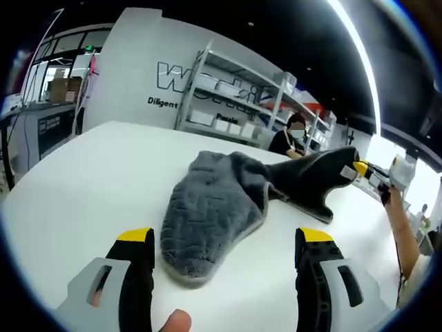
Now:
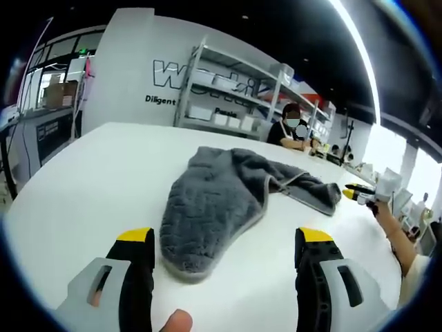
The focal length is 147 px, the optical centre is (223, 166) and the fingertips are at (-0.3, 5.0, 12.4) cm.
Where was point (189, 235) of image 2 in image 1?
[191, 239]
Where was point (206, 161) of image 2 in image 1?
[208, 165]
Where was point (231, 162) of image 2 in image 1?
[231, 166]
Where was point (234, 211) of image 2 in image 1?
[236, 217]
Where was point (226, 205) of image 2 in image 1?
[228, 210]
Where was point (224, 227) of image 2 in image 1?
[226, 232]
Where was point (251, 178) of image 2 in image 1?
[250, 185]
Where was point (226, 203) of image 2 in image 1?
[228, 208]
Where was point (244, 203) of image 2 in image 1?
[245, 208]
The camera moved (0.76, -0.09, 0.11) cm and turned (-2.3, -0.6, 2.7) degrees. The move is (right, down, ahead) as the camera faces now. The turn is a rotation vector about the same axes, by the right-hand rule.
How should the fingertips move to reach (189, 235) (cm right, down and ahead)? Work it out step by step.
Same point in image 1: (191, 239)
Lens distortion: too large to triangulate
Depth ≈ 12.3 cm
Right of the camera ≈ -3.1 cm
Down from the camera ≈ 6.4 cm
From the fingertips = (right, down, depth) − fingertips = (-3.1, 6.4, 12.3) − (-0.3, 5.0, 12.4) = (-2.8, 1.4, -0.1) cm
If I closed now, would that point be between the fingertips? maybe
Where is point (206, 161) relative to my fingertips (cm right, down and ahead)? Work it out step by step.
Same point in image 1: (208, 165)
Lens distortion: small
Without the rotation = (208, 165) rotated by (2.3, 0.6, -2.7) degrees = (209, 160)
Shift in x = 209 − 206 = 3 px, too small to triangulate
Depth ≈ 31.1 cm
Right of the camera = (x − centre x) × depth ÷ focal length = (206 − 223) × 31.1 ÷ 147 = -3.6 cm
Down from the camera = (y − centre y) × depth ÷ focal length = (161 − 166) × 31.1 ÷ 147 = -1.1 cm
From the fingertips = (right, down, depth) − fingertips = (-3.6, -1.1, 31.1) − (-0.3, 5.0, 12.4) = (-3.3, -6.1, 18.7) cm
If I closed now, would that point be between the fingertips? no
